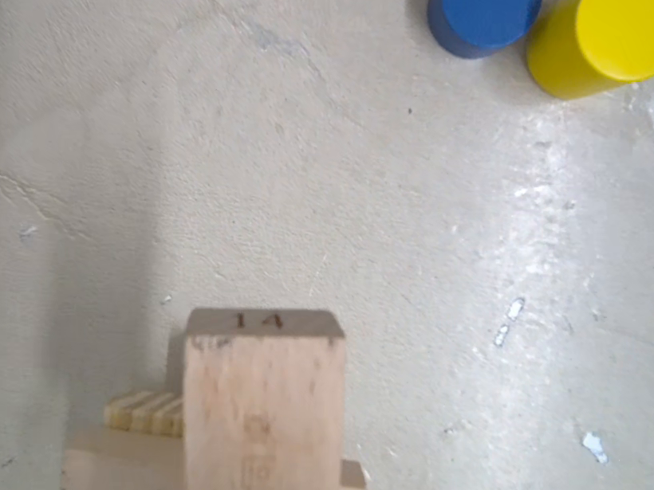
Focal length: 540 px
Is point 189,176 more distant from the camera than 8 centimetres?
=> Yep.
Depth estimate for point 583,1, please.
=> Approximately 15.5 centimetres.
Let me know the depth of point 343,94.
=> Approximately 18.0 centimetres.
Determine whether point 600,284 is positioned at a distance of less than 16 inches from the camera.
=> Yep.
